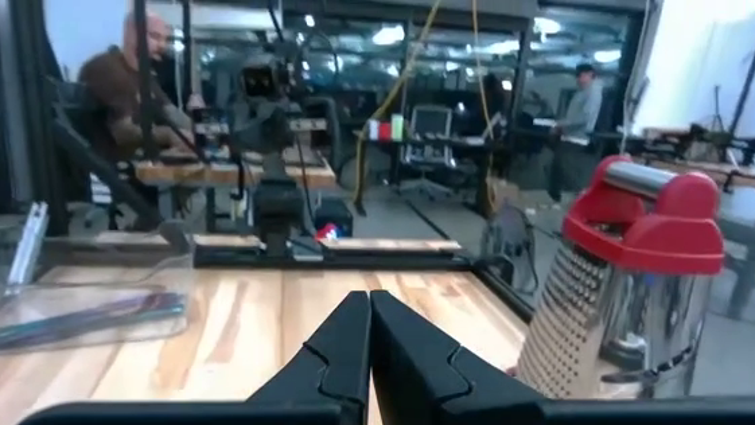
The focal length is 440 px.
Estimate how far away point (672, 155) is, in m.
3.622
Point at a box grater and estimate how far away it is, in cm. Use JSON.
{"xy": [613, 340], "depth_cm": 33.5}
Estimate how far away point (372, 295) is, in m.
0.103
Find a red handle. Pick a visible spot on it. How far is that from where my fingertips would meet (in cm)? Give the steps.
Where the fingertips would meet: pixel (379, 316), depth ≈ 10.9 cm
Red handle: pixel (669, 244), depth ≈ 30.4 cm
Ahead = object depth − fingertip depth = 30.4 − 10.9 = 19.5 cm
Right of the fingertips ≈ 22.2 cm
Down from the fingertips ≈ -1.7 cm
Straight-line distance = √(ahead² + right² + down²) = √(19.5² + 22.2² + (-1.7)²) = 29.6 cm
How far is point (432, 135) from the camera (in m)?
4.527
